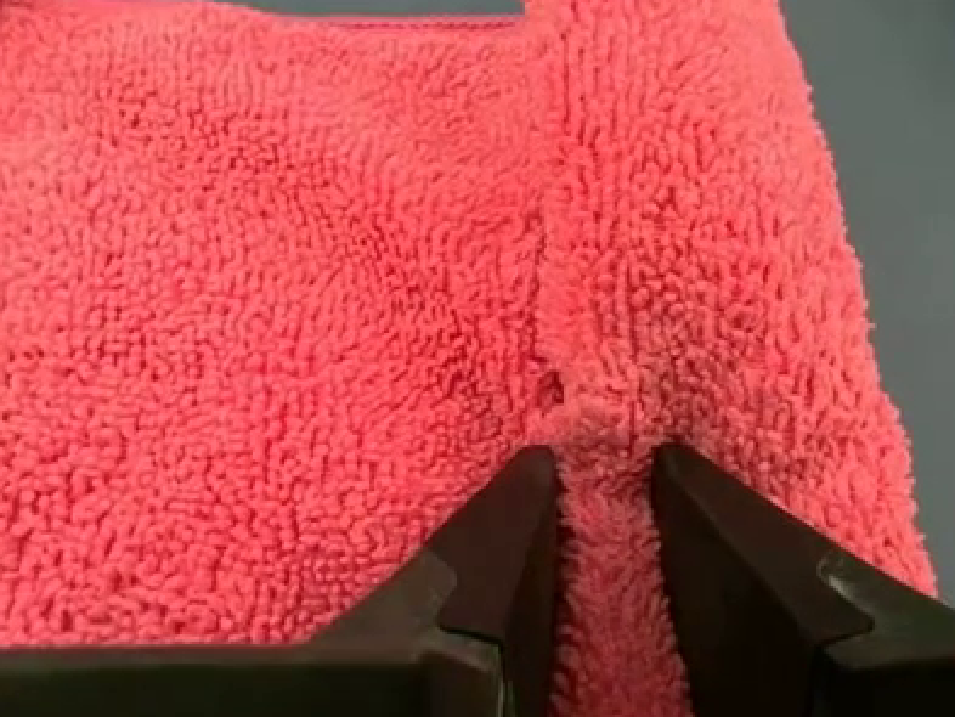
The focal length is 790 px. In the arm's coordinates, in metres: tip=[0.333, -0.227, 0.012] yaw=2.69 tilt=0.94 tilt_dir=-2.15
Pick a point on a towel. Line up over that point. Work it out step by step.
Towel: at (596, 402)
Going straight down, the gripper lands at: (604, 486)
Error right in the image ~ -0.003 m
Error up in the image ~ 0.009 m
Image right, in the arm's axes = (cos(yaw), sin(yaw)) = (cos(2.69), sin(2.69)) = (-0.900, 0.436)
Image up, in the arm's axes = (-sin(yaw), cos(yaw)) = (-0.436, -0.900)
Move = error right * image right + error up * image up = -0.003 * (-0.900, 0.436) + 0.009 * (-0.436, -0.900) = (-0.001, -0.009) m
New position = tip + move = (0.333, -0.227) + (-0.001, -0.009) = (0.332, -0.236) m
Distance to move = sqrt((-0.001)**2 + (-0.009)**2) = 0.009 m
Already lined up (within 0.02 m)? 0.009 < 0.02, so yes
